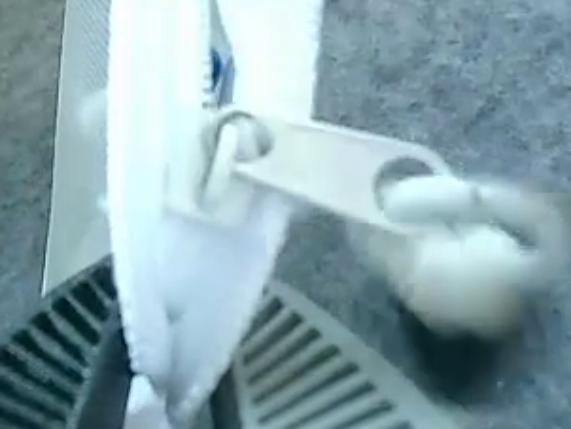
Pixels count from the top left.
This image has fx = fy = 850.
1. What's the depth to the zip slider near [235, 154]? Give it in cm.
10.2 cm or so.
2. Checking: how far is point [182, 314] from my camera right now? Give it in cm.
Point [182, 314] sits about 10.7 cm away.
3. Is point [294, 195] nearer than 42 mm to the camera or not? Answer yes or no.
No.
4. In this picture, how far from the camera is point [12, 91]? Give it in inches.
Estimated at 13.3 in.
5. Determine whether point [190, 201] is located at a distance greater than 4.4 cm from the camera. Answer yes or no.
Yes.
